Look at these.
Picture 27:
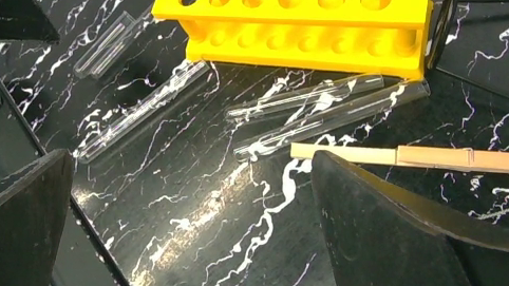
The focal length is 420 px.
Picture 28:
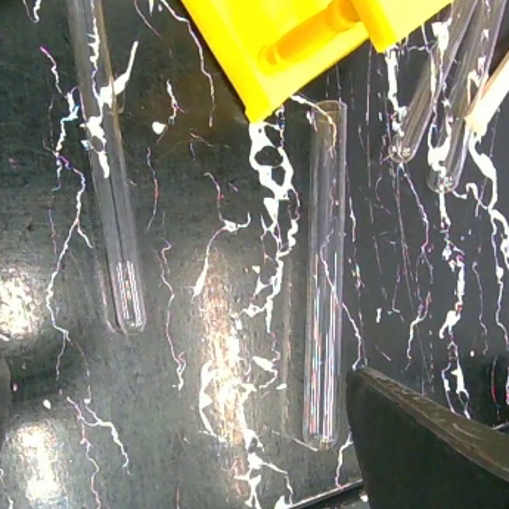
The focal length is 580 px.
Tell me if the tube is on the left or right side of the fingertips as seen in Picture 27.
Right

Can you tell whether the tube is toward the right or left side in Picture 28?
Left

